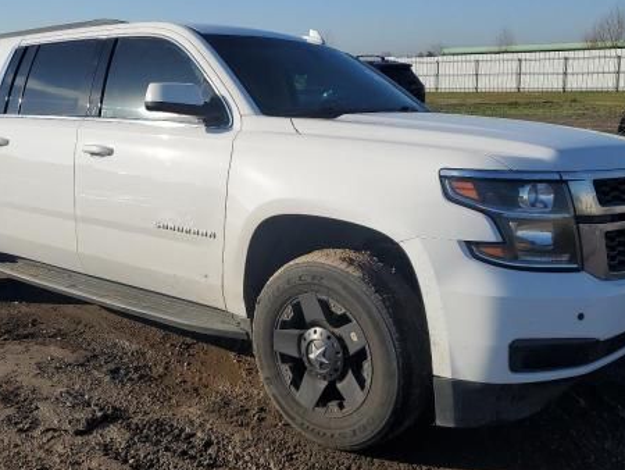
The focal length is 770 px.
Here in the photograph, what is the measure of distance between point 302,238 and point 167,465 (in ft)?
3.98

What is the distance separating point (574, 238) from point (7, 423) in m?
2.67

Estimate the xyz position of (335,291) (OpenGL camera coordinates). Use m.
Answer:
(0.10, -0.24, -3.26)

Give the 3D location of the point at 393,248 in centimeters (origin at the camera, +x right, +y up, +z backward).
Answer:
(36, -6, -340)

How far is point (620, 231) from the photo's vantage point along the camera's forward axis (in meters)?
3.22

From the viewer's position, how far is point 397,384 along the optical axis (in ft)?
10.1

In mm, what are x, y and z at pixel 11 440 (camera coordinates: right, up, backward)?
(-1353, -922, -3427)

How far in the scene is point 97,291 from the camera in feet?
14.6

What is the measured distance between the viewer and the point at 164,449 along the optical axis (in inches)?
133

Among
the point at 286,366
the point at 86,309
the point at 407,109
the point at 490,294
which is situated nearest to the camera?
the point at 490,294

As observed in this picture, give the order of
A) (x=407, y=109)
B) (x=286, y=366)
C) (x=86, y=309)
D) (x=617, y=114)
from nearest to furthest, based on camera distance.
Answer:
(x=286, y=366)
(x=407, y=109)
(x=86, y=309)
(x=617, y=114)

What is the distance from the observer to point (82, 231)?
441cm

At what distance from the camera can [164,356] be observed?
4.52 meters

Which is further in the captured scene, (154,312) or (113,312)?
(113,312)

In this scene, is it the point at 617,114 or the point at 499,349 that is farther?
the point at 617,114

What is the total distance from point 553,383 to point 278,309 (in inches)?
47.1

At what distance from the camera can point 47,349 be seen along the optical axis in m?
4.62

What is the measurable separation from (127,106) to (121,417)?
1.74 m

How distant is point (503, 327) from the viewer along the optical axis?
293cm

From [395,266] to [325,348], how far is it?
0.47m

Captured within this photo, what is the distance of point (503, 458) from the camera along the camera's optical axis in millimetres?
3407

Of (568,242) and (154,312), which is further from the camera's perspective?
(154,312)

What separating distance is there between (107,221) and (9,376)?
1005 mm
